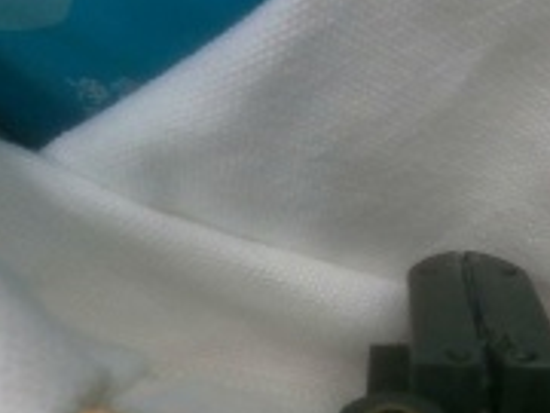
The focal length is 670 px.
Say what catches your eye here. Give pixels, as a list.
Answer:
- pouch (56, 7)

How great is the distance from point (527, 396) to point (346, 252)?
1.88 inches

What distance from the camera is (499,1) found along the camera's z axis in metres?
0.087

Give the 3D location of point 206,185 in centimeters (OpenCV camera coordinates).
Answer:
(-1.0, -0.3, 10.9)

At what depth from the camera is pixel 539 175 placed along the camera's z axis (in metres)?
0.097

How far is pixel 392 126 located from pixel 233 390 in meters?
0.052

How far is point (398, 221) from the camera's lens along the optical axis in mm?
111

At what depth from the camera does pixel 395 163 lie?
103 millimetres

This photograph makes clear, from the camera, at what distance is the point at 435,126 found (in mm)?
97

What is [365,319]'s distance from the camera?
107 millimetres

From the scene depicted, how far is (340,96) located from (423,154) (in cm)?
1.6

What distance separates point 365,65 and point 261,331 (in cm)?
4.7

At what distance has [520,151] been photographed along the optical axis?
9.6cm

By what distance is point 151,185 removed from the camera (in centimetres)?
11.2

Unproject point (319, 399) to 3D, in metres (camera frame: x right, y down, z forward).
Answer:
(0.007, 0.032, 0.110)
